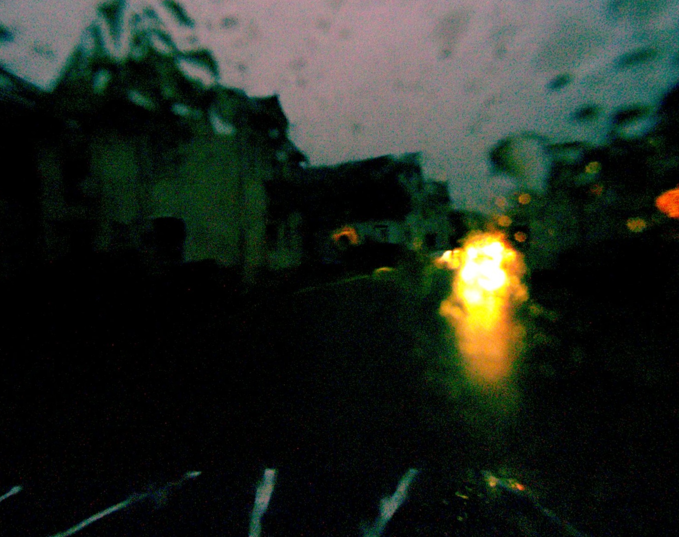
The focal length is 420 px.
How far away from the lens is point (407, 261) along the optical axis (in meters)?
37.5

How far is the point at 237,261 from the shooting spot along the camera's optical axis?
14.2 meters

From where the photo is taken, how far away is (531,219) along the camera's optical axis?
730 inches

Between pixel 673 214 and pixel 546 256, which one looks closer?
pixel 673 214

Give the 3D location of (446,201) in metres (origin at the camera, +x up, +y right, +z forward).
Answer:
(9.65, 14.54, 63.47)

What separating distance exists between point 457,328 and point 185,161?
10350 mm

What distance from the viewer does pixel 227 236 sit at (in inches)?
560

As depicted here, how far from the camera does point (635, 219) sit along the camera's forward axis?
17.4m

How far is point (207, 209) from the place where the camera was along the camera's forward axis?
14.2 metres

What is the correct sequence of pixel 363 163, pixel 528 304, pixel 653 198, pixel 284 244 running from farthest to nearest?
pixel 363 163 → pixel 284 244 → pixel 653 198 → pixel 528 304

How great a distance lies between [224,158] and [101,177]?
4.96 metres

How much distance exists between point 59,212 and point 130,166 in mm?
3583

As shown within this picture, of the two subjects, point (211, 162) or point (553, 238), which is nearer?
point (211, 162)

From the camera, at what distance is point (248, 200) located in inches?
595

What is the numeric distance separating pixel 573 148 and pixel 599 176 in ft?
6.76

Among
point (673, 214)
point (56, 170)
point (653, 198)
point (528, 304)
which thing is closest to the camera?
point (673, 214)

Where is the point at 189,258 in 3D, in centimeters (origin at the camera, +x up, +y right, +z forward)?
(37, -542, 1439)

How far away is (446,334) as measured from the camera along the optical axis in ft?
29.8

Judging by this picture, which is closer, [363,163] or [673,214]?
[673,214]

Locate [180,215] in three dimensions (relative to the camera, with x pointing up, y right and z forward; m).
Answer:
(1.89, -5.76, 14.32)

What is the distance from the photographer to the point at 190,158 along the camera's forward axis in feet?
46.3

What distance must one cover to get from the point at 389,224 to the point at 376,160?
824 centimetres

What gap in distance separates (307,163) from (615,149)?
1435cm
